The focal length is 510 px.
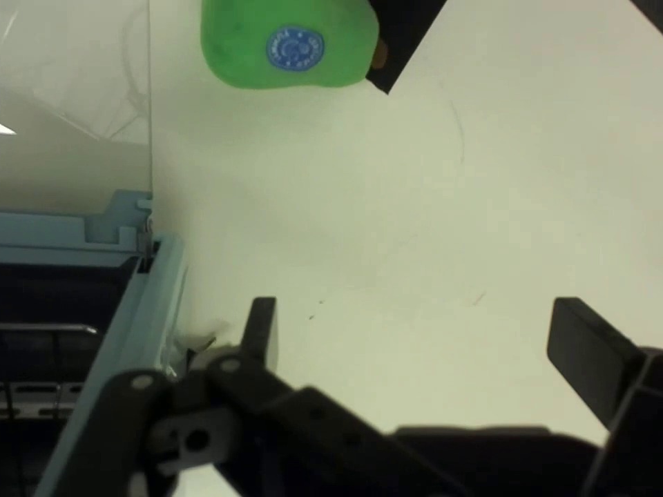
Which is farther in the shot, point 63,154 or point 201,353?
point 201,353

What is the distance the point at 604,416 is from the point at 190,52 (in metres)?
0.23

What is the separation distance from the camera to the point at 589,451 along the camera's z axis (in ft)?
0.30

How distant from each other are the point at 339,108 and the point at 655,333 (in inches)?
10.92

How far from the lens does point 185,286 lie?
292 mm

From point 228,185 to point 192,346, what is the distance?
0.11 metres

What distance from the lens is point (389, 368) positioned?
34.0 centimetres

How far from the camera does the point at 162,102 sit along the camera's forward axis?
251mm

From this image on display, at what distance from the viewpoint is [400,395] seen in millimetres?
350

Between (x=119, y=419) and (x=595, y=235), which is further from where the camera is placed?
(x=595, y=235)

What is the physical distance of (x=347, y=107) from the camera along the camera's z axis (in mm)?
267

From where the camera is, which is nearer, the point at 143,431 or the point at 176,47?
the point at 143,431

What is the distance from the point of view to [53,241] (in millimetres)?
229

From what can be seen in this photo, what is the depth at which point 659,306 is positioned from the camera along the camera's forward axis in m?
0.35

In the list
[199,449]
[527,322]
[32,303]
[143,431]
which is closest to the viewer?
[143,431]

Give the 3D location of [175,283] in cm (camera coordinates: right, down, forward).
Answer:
(-7.0, 1.6, 22.5)

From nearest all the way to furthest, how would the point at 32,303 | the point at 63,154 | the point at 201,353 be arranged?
1. the point at 32,303
2. the point at 63,154
3. the point at 201,353

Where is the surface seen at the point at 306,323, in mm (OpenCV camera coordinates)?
(-16, 47, 315)

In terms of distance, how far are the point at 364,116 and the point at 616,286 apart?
20.8 cm

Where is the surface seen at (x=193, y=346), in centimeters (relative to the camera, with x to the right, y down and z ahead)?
(-8.5, 6.1, 30.9)

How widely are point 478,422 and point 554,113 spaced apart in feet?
0.72

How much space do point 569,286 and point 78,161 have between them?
30.3 centimetres

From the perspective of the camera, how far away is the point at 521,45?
0.27 metres
